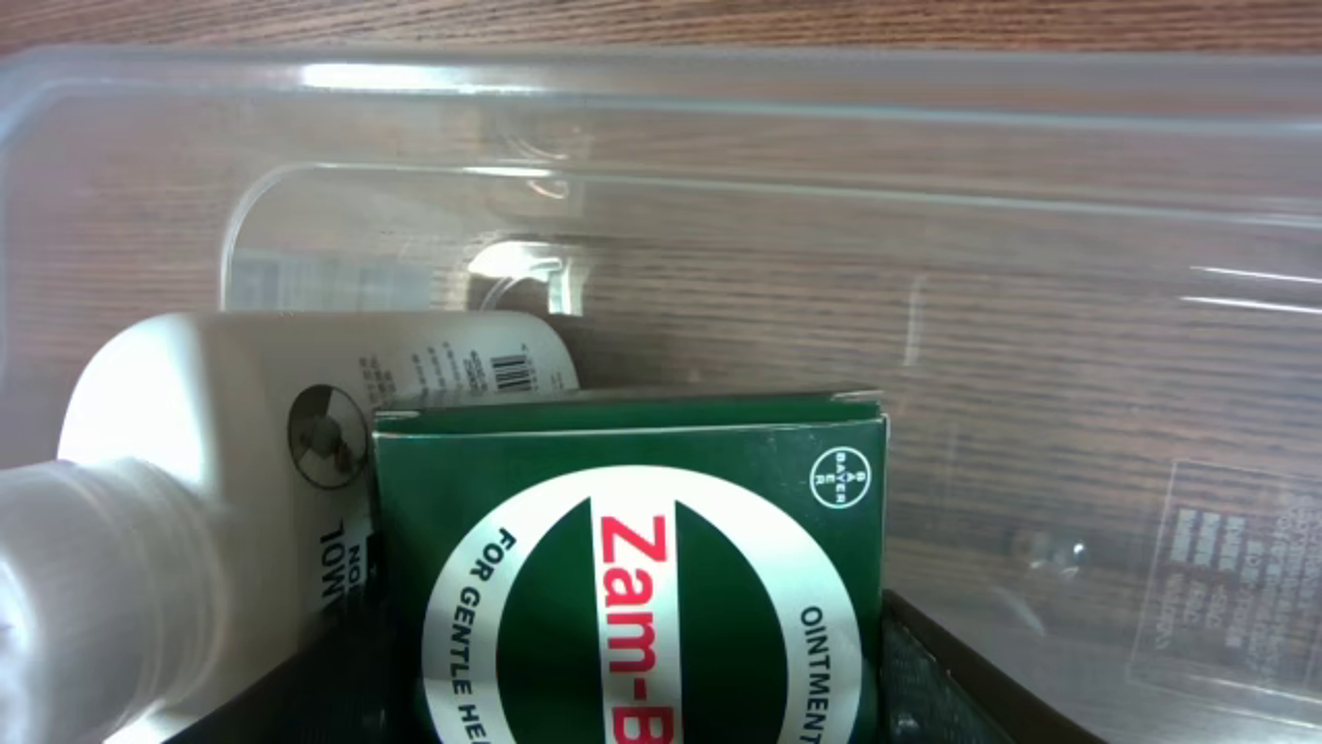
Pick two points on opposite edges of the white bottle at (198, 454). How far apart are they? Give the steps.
Physical span ≈ 4.0 cm
Endpoints: (100, 351), (335, 598)
Span in pixels = √((335 − 100)² + (598 − 351)²) = 341 px
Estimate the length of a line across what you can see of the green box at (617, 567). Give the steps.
Physical span ≈ 5.8 cm
Endpoints: (387, 567), (880, 567)
Span in pixels = 880 − 387 = 493 px
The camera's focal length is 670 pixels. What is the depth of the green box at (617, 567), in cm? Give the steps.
Distance = focal length × physical span ÷ span in pixels = 670 × 5.8 ÷ 493 = 7.9 cm
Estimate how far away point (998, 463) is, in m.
0.144
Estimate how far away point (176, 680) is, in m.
0.070
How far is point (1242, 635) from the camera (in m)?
0.135
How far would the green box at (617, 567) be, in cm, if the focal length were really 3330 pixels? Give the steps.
Distance = focal length × physical span ÷ span in pixels = 3330 × 5.8 ÷ 493 = 39.2 cm
